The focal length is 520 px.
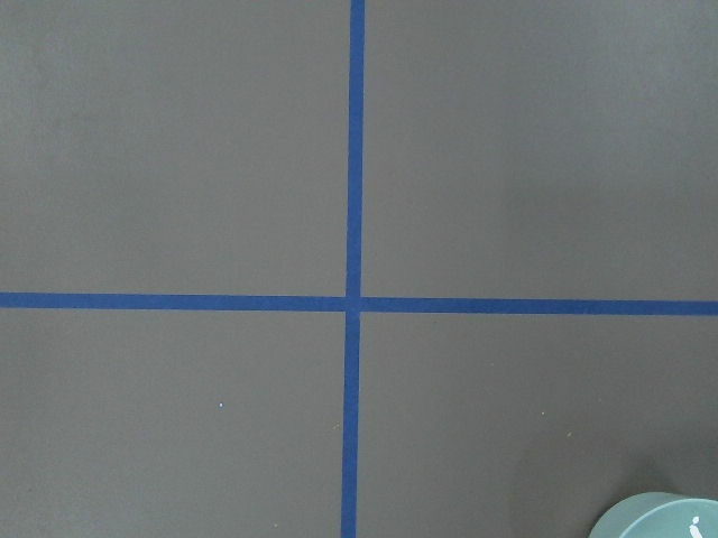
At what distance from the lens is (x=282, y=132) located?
356 millimetres

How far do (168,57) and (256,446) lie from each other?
0.270 m

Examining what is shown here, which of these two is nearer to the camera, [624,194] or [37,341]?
[37,341]

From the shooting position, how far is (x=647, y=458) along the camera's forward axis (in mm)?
355

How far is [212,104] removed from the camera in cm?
35.5

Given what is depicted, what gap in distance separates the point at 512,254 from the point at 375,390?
13.2cm

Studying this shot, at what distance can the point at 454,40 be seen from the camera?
0.365 m

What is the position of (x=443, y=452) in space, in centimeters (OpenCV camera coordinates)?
(5.7, 12.2, 35.0)

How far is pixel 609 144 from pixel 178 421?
0.351 meters

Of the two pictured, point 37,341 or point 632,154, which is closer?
point 37,341

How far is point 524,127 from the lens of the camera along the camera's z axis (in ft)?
1.194

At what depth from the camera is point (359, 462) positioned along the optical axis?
34.7cm

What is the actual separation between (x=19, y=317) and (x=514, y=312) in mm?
331

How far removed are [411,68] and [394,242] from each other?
0.122 meters

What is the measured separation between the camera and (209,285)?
349 millimetres

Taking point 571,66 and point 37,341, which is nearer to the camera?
point 37,341

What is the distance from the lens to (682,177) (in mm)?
367

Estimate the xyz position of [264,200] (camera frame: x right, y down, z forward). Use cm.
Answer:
(-6.4, -4.8, 35.3)

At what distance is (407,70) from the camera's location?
14.27 inches

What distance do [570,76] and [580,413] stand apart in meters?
0.235

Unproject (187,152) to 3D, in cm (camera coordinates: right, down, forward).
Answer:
(-11.6, -8.0, 35.3)
